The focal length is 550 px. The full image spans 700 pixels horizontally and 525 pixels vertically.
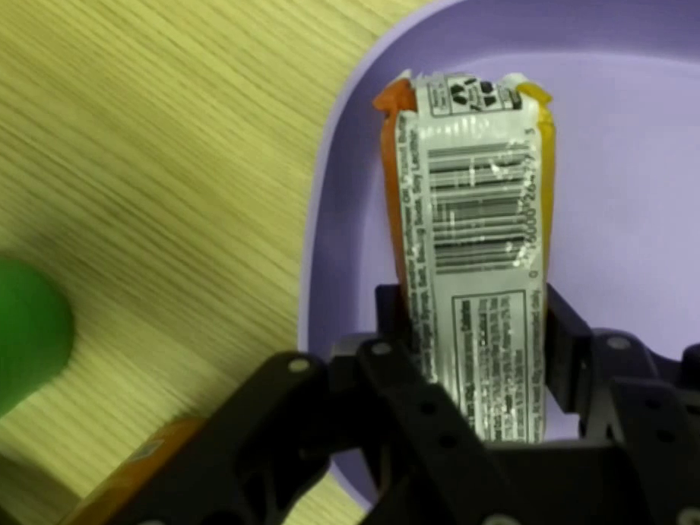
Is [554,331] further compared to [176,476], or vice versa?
[554,331]

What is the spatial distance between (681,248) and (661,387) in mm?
109

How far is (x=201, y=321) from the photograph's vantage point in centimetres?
21.8

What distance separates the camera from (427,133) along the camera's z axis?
0.138 m

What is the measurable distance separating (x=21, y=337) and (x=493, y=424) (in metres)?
0.160

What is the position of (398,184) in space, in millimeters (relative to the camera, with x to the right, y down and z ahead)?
(13, -20, 144)

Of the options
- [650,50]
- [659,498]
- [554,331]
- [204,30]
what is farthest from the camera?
[204,30]

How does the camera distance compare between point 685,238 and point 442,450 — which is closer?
point 442,450

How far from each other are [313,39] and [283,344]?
0.113 meters

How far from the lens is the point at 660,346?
0.633ft

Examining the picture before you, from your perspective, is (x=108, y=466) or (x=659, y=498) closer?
(x=659, y=498)

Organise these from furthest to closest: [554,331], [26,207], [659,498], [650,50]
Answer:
[26,207] > [650,50] > [554,331] > [659,498]

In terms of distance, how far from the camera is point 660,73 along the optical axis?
0.178 meters

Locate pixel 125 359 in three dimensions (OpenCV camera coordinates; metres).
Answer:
(-0.090, 0.039, 0.226)

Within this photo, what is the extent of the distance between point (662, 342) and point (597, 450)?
0.123m

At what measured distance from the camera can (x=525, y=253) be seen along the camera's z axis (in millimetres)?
144

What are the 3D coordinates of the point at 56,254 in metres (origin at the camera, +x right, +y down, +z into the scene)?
(-0.116, -0.003, 0.223)

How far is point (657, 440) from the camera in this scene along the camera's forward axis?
84mm

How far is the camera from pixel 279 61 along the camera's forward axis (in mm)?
198

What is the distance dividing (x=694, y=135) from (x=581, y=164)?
37 millimetres

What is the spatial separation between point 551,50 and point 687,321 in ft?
0.342

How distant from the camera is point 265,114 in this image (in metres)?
0.202

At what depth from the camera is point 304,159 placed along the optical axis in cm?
20.2
